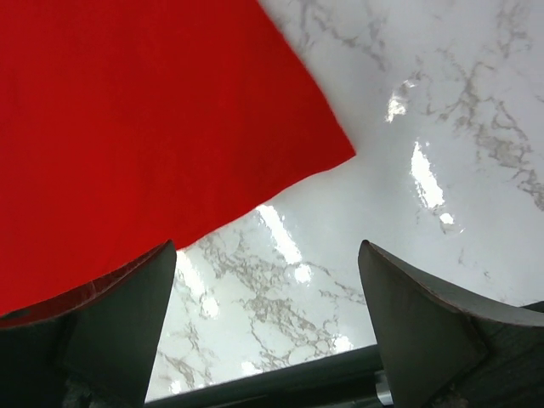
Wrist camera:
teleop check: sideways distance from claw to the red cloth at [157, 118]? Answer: 0.063 metres left
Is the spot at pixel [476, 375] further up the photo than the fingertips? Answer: no
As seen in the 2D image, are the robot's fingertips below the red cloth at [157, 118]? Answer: yes
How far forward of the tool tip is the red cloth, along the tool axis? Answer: 0.083 metres
